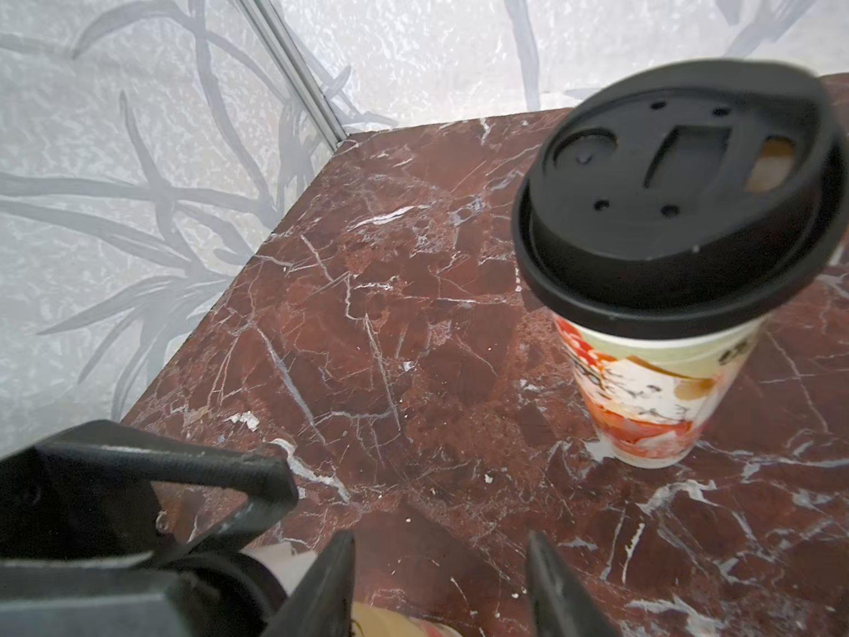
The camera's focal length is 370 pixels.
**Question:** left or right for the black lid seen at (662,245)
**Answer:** Right

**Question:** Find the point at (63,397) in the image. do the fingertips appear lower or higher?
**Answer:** Lower

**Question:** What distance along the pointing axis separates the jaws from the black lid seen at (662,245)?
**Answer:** About 2.8 centimeters

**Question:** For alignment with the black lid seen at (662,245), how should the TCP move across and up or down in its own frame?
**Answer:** 5.4 centimeters right; 6.5 centimeters up

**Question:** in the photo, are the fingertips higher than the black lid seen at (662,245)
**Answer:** No

